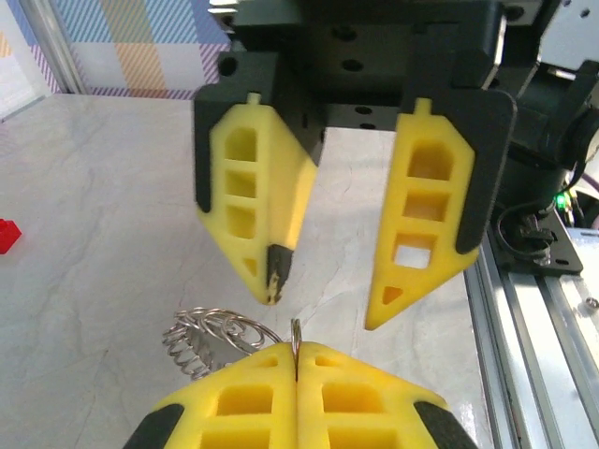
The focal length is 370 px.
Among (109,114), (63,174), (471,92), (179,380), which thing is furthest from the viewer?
(109,114)

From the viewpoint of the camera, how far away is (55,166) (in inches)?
19.70

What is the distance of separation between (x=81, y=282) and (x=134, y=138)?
28.7cm

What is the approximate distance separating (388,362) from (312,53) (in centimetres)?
23.0

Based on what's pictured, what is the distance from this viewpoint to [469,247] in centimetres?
9.3

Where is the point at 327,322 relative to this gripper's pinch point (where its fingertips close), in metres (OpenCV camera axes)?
(0.026, 0.043, 0.206)

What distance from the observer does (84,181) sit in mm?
471

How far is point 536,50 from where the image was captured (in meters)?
0.104

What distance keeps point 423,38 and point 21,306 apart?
375 mm

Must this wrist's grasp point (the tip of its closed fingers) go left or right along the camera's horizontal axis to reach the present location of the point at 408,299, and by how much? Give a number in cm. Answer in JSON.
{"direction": "right", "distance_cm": 3.1}

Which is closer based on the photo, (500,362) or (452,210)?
(452,210)

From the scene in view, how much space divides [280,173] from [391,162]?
0.036 metres

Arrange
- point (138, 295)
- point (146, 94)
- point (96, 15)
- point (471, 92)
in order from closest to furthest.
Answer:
point (471, 92)
point (138, 295)
point (96, 15)
point (146, 94)

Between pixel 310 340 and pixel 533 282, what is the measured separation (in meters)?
0.207

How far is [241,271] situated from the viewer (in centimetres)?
11.7

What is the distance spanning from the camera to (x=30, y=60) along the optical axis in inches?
26.80

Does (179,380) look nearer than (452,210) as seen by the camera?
No

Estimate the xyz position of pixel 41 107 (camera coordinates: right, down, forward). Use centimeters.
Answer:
(-46.1, -21.6, 66.3)

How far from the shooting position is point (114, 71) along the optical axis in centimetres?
74.2

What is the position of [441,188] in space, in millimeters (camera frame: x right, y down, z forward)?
(37, -9, 92)

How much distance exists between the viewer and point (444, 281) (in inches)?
3.82

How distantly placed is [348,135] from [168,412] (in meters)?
0.516

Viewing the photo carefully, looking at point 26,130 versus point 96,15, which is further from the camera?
point 96,15

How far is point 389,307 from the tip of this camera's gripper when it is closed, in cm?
3.1

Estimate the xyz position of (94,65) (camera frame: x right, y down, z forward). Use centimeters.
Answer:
(-40.7, -32.7, 74.3)

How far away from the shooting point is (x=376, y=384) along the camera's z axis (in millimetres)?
69

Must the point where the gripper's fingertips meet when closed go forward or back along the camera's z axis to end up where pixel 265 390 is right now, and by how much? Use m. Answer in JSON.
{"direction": "back", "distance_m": 0.022}
